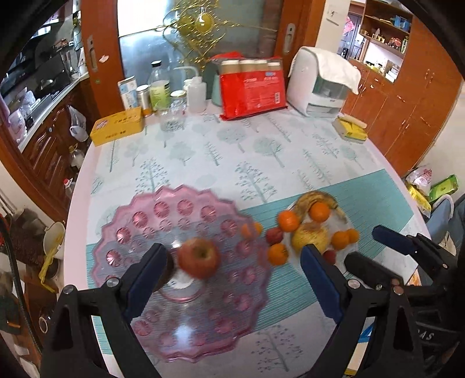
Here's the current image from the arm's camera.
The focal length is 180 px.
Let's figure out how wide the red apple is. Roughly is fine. 0.06m
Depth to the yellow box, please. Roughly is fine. 0.45m
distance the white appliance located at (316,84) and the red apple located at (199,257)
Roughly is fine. 0.67m
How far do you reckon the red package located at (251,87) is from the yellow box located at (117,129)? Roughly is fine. 0.45m
